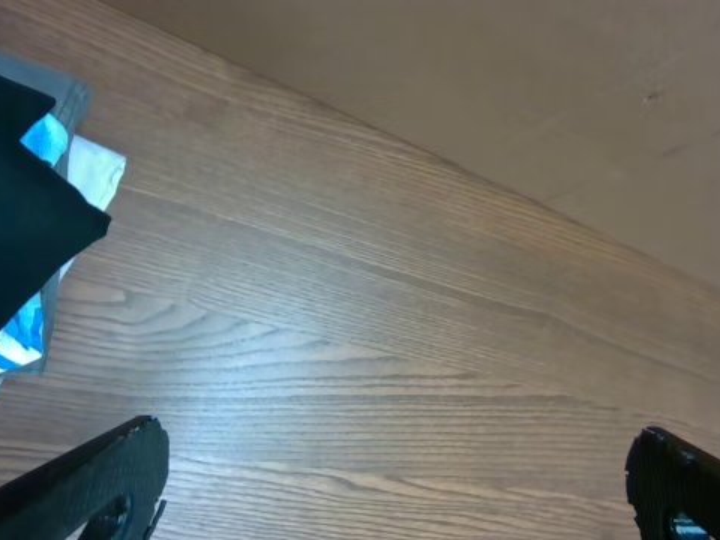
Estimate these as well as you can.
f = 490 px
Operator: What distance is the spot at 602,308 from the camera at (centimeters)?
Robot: 69.1 cm.
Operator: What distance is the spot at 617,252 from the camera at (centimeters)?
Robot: 73.6 cm.
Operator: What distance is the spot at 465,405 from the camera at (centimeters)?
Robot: 54.9 cm.
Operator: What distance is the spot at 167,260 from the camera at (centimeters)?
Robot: 44.3 cm.
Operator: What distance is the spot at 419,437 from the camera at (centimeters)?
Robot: 51.4 cm.
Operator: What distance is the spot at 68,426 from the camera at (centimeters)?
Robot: 38.5 cm.
